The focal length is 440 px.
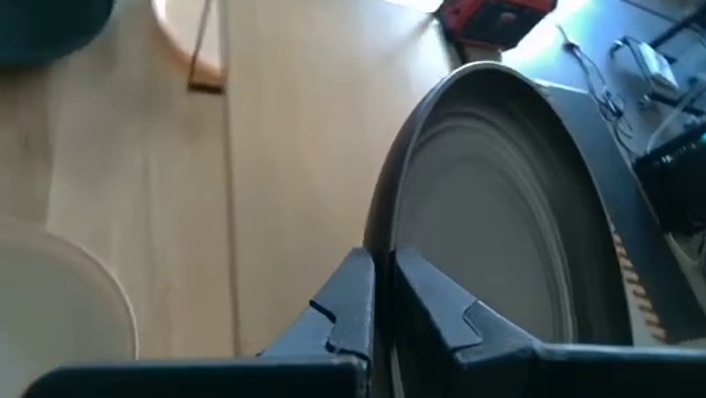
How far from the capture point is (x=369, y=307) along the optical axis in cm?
7.5

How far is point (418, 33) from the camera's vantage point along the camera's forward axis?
397 millimetres

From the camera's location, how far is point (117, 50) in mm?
413

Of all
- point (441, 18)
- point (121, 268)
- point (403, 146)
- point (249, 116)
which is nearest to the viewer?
point (403, 146)

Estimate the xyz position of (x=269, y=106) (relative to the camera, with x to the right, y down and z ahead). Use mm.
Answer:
(-53, -59, 278)

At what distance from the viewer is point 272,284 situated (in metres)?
0.224

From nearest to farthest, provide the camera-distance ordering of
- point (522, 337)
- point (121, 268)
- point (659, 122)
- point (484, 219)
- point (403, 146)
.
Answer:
1. point (522, 337)
2. point (403, 146)
3. point (484, 219)
4. point (121, 268)
5. point (659, 122)

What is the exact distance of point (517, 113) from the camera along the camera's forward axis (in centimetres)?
16.2

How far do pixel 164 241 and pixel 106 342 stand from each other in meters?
0.087

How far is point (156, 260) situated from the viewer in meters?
0.344

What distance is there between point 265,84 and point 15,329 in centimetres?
23.0

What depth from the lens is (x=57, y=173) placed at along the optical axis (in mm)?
337

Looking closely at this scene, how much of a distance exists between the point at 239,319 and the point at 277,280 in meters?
0.028

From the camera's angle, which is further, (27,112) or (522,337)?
(27,112)

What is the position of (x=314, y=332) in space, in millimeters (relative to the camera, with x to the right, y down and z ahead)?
(-6, 20, 65)

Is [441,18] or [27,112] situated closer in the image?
[27,112]

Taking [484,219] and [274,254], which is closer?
[484,219]

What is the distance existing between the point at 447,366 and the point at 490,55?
2.639 m

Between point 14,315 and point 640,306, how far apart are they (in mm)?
2349

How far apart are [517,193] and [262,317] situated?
131mm

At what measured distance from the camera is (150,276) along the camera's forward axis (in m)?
0.336

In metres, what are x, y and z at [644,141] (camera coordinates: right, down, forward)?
(1.820, -0.358, 2.797)

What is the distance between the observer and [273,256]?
9.11 inches
